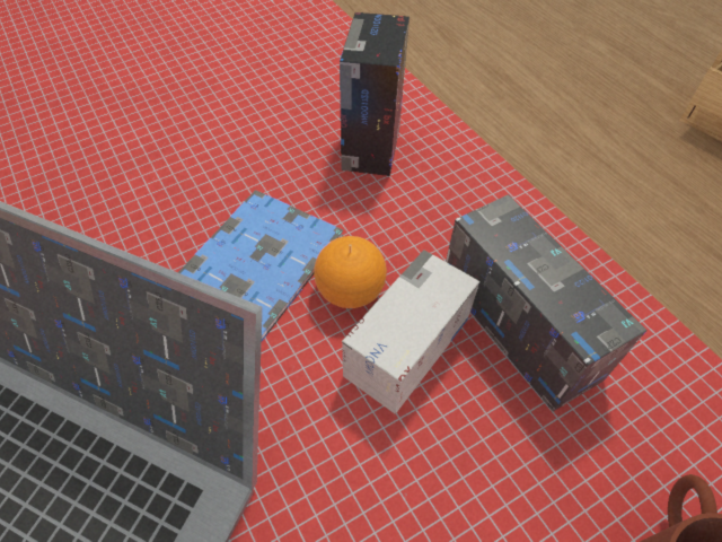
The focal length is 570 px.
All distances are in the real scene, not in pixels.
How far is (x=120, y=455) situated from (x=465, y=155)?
52.7 centimetres

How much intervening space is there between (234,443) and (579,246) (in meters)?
0.434

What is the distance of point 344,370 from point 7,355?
325mm

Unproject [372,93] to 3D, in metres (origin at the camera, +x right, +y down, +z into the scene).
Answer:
(0.012, -0.193, 0.617)

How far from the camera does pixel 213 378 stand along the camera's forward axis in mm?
408

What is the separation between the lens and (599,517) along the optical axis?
1.592ft

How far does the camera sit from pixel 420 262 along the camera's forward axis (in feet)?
1.793

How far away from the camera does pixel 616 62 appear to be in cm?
223.5

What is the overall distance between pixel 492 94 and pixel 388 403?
1.829 meters

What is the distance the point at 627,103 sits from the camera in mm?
2093

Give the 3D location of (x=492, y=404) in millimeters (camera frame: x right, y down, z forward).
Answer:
(123, 125, 541)

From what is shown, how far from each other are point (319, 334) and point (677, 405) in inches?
13.48

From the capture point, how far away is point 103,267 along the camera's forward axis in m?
0.387

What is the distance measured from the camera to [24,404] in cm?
51.6

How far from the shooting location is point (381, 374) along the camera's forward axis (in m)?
0.489

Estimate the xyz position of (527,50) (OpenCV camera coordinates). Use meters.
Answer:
(0.654, -0.870, 2.281)

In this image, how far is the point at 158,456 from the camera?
0.492 meters
